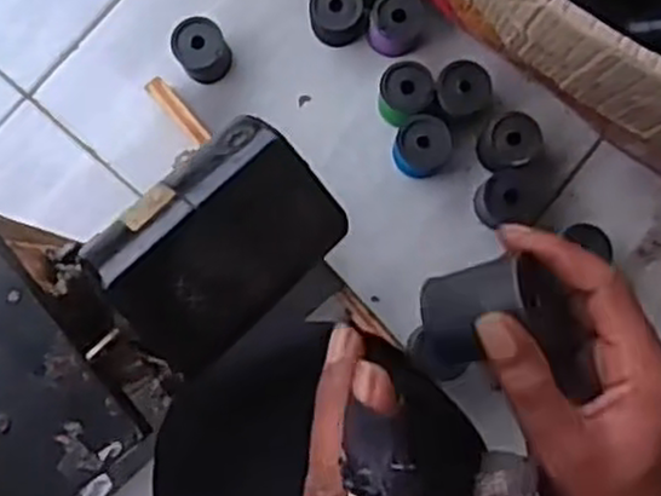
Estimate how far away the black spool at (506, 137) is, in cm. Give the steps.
Endpoints: (475, 145), (544, 145)
Real size ≈ 5.6 cm
Size in the image = 544 - 475 = 69 px
Focal length ≈ 870 px
Depth = focal length × real size / size in the image = 870 × 5.6 / 69 = 70.6 cm
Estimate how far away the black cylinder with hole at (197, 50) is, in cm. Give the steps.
Endpoints: (181, 21), (223, 78)
Real size ≈ 5.9 cm
Size in the image = √((223 - 181)² + (78 - 21)²) = 71 px
Depth = focal length × real size / size in the image = 870 × 5.9 / 71 = 72.3 cm
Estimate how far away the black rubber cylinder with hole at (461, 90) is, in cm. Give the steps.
Endpoints: (464, 59), (464, 120)
Real size ≈ 5.1 cm
Size in the image = 120 - 59 = 61 px
Depth = focal length × real size / size in the image = 870 × 5.1 / 61 = 72.7 cm
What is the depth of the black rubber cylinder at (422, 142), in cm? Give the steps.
Endpoints: (421, 114), (421, 179)
Real size ≈ 5.4 cm
Size in the image = 179 - 114 = 65 px
Depth = focal length × real size / size in the image = 870 × 5.4 / 65 = 72.3 cm
